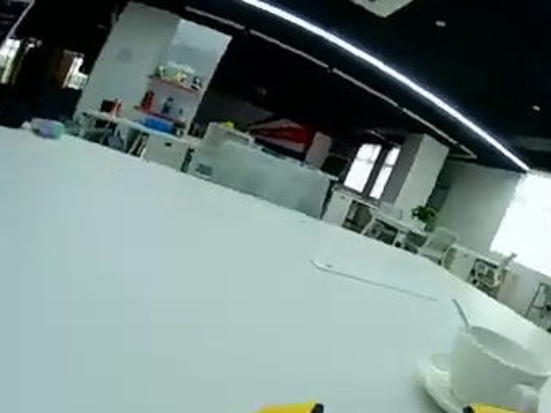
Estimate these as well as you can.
Find the real distance, not the image one, between the white bench @ [132, 319] and the cup @ [494, 365]. Give it in inches. Number only.

11.5

In this picture, how far from the camera is the white bench @ [132, 319]? Give it in inches. Number only.

9.7

I'm trying to figure out how much farther back the spot at pixel [462, 51] is than the cup @ [494, 365]. Any idea? Give it in inches. Number only.

99.3

